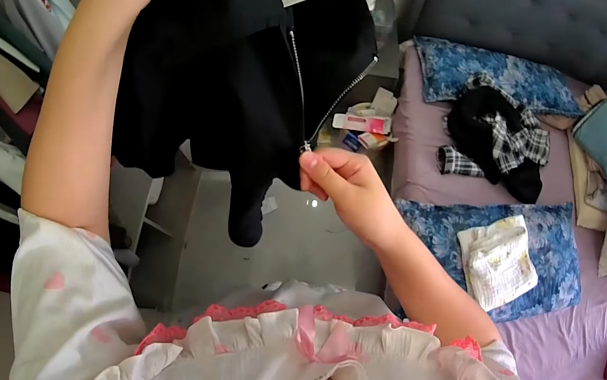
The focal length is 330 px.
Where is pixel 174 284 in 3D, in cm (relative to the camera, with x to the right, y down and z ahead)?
(-57.7, 43.4, 133.8)

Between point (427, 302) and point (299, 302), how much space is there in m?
0.14

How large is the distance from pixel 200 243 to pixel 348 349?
4.472 ft

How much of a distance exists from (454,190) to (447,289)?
846 millimetres

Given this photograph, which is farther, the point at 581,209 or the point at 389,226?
the point at 581,209

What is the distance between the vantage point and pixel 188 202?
1.48 m

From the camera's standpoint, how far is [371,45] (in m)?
0.28

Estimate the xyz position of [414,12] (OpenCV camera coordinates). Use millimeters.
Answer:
(470, -732, 1154)

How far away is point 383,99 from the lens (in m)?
1.34

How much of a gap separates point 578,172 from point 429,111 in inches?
29.59

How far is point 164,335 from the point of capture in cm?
24.3

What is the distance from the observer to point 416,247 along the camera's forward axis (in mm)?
321

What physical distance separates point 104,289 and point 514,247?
39.05 inches

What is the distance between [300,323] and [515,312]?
3.068ft

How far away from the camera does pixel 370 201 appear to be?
0.962ft

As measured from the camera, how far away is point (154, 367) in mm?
190

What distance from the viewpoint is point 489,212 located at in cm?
95.4

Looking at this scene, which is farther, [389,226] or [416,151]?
[416,151]

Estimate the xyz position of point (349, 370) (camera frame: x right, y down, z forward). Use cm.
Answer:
(3.6, 14.7, 23.2)

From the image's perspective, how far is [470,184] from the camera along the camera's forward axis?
42.34 inches
